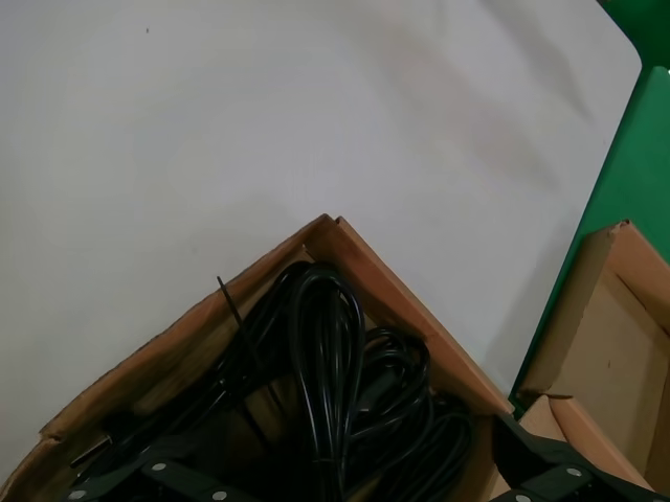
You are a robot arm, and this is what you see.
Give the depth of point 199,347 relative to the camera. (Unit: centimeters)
Approx. 24.4 centimeters
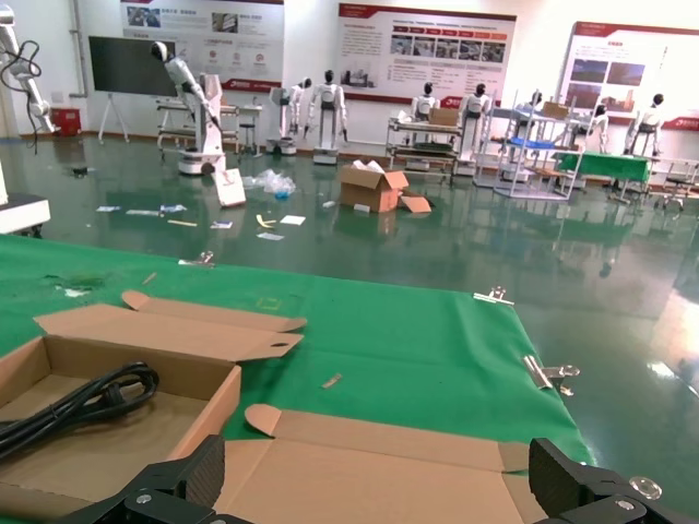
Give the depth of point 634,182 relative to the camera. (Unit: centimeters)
Approx. 644.9 centimeters
